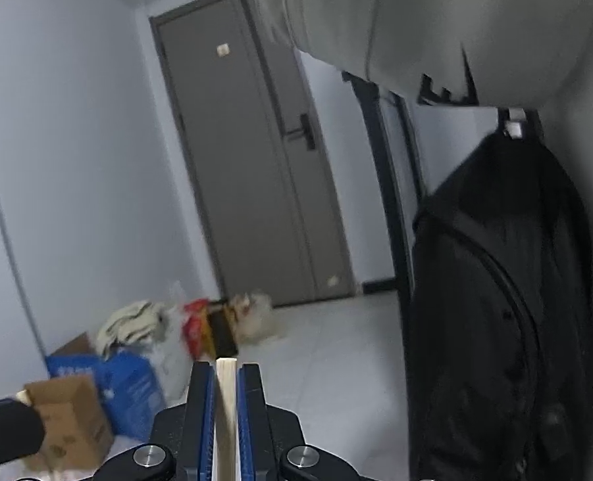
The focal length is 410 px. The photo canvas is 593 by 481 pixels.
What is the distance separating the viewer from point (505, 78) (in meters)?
0.225

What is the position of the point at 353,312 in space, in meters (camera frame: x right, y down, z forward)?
(0.312, 0.384, 2.163)

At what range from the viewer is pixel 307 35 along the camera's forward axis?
253 mm

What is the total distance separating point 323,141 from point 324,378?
1.354 m

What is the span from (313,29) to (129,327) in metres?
1.290

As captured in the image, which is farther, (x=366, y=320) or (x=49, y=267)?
(x=366, y=320)

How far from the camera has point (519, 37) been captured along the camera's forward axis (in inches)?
7.61

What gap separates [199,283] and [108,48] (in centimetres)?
153.4

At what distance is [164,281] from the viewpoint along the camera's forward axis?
208.0cm

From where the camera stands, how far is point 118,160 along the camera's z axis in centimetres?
185.4

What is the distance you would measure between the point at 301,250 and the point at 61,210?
4.692 feet

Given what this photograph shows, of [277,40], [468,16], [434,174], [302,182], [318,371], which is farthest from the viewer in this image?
[302,182]

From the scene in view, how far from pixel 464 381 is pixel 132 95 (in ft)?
7.541

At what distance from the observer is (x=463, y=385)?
255mm

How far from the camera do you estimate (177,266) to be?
224.7 cm

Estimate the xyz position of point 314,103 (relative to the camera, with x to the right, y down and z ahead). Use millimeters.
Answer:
(124, -789, 2253)

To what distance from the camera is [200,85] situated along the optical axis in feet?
7.703

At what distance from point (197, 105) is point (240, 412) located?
2518mm

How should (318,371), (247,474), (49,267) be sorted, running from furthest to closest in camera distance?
(318,371), (49,267), (247,474)

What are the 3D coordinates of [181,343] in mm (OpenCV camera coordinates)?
(-453, 410, 1532)

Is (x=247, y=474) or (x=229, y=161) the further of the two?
(x=229, y=161)

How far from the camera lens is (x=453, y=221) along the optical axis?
0.294m
